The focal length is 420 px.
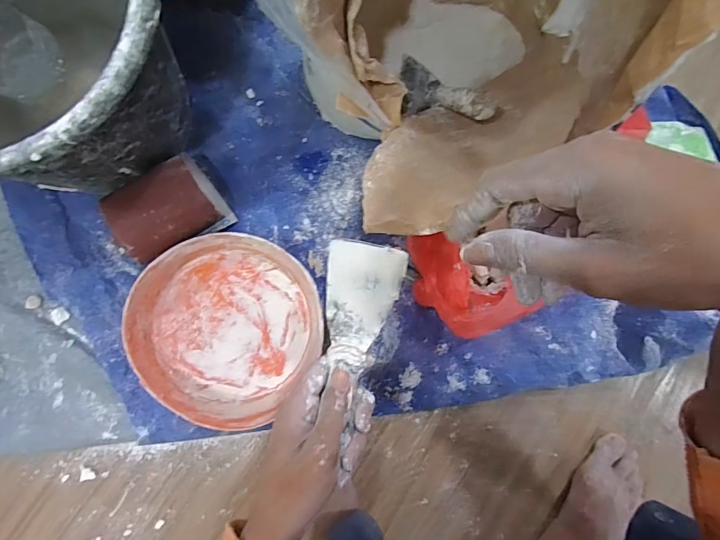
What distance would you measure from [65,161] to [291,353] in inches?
11.75

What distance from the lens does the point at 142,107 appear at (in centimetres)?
38.8

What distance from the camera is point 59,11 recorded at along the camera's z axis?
470mm

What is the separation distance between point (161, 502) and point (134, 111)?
0.433 m

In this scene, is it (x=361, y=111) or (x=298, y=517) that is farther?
(x=361, y=111)

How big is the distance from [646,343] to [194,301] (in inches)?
21.30

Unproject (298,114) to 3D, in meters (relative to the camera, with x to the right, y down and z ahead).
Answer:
(-0.075, -0.194, 0.529)

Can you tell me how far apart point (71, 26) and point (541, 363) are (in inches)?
26.64

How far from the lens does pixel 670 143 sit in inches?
21.32

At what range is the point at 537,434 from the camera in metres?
0.539

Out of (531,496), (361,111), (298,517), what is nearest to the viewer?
(298,517)

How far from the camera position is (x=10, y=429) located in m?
0.488

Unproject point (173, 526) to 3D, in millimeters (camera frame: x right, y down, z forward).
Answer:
(-218, 301, 502)

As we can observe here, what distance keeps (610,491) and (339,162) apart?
1.702 feet

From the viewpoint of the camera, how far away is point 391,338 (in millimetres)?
514

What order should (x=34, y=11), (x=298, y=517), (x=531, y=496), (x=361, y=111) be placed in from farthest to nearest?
1. (x=531, y=496)
2. (x=34, y=11)
3. (x=361, y=111)
4. (x=298, y=517)

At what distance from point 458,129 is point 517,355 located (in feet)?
0.926

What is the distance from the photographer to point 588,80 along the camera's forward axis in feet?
0.782

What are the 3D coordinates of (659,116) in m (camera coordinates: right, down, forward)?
(0.409, -0.210, 0.562)

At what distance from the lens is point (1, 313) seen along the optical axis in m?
0.489

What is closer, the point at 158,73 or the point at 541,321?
the point at 158,73

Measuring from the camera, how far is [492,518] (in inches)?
20.57

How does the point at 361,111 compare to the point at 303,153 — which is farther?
the point at 303,153
